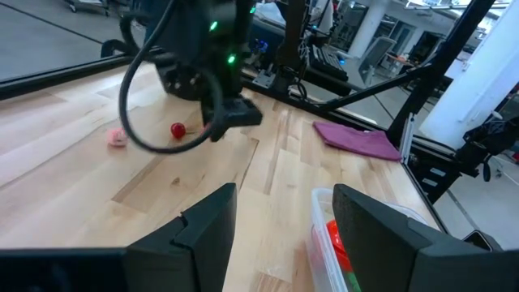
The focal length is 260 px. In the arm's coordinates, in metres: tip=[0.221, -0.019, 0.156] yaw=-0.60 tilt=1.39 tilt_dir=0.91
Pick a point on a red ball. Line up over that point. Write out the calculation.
Red ball: pixel (177, 126)
Where the gripper would land: below the picture
Gap right in the picture: about -0.107 m
Gap up in the picture: about 0.301 m
Picture right, in the arm's axes = (cos(yaw), sin(yaw)) = (cos(-0.60), sin(-0.60)) = (0.825, -0.565)
Picture up, in the arm's axes = (-sin(yaw), cos(yaw)) = (0.565, 0.825)
Move = gap right * picture right + gap up * picture up = -0.107 * (0.825, -0.565) + 0.301 * (0.565, 0.825) = (0.082, 0.309) m
Goal = tip + move = (0.221, -0.019) + (0.082, 0.309) = (0.303, 0.290) m
Length of the move = sqrt(0.082^2 + 0.309^2) = 0.320 m
Lined up already (within 0.02 m)? 0.320 >= 0.02, so no
